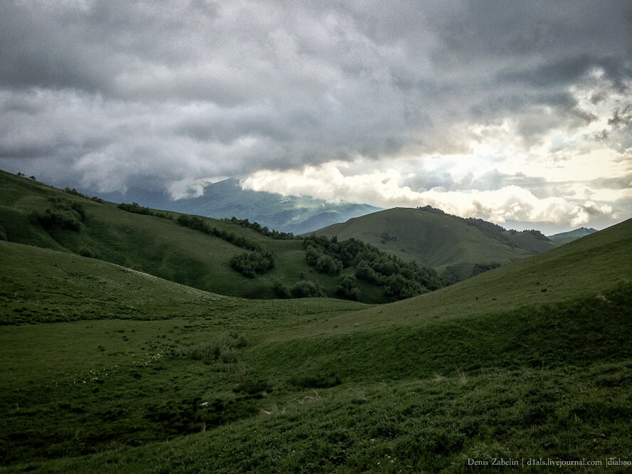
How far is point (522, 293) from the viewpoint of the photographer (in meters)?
29.2

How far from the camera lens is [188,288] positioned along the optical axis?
244 feet

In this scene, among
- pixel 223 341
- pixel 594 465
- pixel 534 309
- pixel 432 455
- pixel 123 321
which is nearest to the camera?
pixel 594 465

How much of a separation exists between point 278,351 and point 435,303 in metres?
21.0

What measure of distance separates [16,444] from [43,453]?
169 cm

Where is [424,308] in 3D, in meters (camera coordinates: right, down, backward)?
(13.55, 8.93, -37.56)

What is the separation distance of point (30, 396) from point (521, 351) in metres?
31.3

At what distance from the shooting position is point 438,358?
20828 millimetres

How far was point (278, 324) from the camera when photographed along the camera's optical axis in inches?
2057

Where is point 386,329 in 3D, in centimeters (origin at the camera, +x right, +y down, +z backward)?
(649, 859, -2784)

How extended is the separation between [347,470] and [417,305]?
33864 millimetres

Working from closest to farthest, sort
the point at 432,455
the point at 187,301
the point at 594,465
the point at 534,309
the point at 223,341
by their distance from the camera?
the point at 594,465, the point at 432,455, the point at 534,309, the point at 223,341, the point at 187,301

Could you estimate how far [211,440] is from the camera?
47.6ft

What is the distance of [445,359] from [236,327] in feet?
120

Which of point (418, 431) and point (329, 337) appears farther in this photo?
point (329, 337)

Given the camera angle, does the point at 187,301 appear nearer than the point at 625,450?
No

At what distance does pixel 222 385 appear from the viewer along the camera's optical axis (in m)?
24.1

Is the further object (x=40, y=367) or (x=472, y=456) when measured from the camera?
(x=40, y=367)

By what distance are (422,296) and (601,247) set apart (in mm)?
23656

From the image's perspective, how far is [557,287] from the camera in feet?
89.0

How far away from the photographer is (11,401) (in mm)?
18375

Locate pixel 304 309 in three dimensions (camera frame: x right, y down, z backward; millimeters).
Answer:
(-2702, 16787, -69250)

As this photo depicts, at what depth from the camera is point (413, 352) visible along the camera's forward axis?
22547 millimetres
